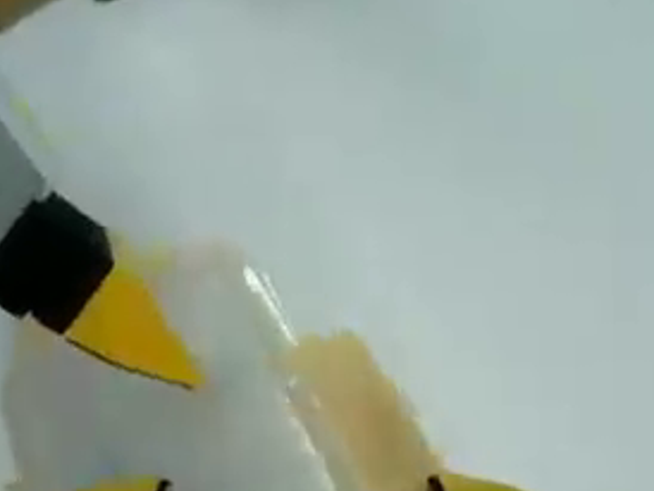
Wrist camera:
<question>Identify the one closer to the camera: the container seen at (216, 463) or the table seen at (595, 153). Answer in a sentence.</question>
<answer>It looks like the container is nearer.</answer>
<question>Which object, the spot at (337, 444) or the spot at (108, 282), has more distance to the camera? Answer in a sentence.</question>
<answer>That's the spot at (337, 444).</answer>
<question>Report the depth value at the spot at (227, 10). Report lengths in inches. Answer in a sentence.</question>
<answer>The depth is 15.4 inches.</answer>
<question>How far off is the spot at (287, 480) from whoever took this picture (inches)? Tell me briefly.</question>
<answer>Approximately 7.7 inches.</answer>
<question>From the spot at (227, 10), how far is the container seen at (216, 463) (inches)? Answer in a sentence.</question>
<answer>My estimate is 13.9 inches.</answer>
